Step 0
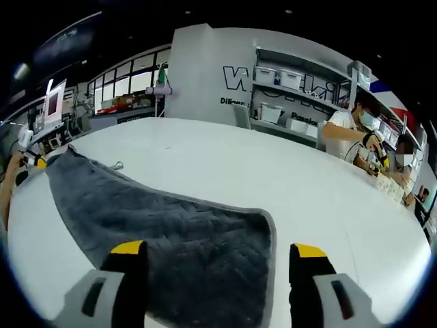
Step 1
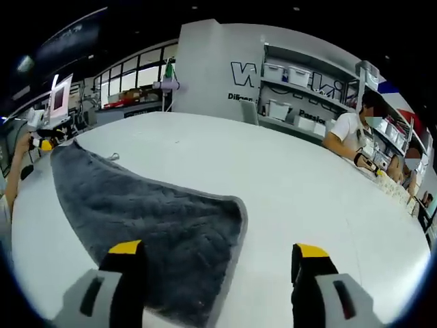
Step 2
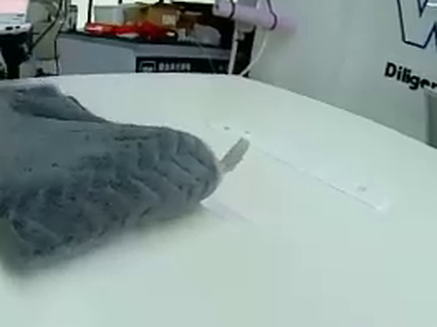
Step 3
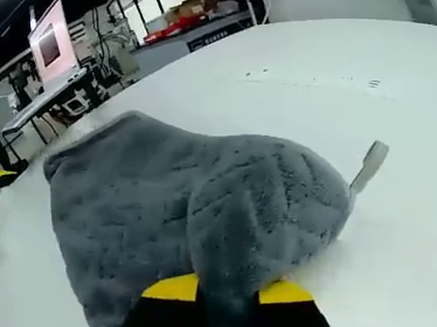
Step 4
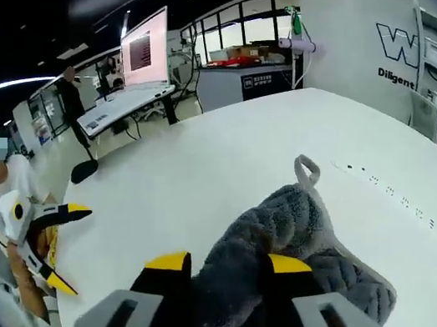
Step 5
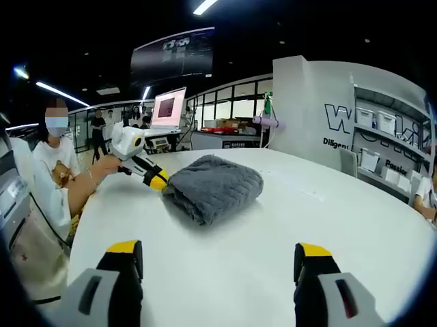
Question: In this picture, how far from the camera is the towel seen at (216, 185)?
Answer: 26 centimetres

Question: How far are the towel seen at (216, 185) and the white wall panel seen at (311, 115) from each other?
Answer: 265 centimetres

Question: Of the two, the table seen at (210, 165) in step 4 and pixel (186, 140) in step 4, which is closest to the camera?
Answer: the table seen at (210, 165) in step 4

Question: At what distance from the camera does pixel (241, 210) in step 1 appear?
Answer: 18 centimetres

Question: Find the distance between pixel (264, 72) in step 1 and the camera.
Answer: 148 centimetres

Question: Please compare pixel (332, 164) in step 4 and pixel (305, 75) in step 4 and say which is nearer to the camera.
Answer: pixel (332, 164) in step 4

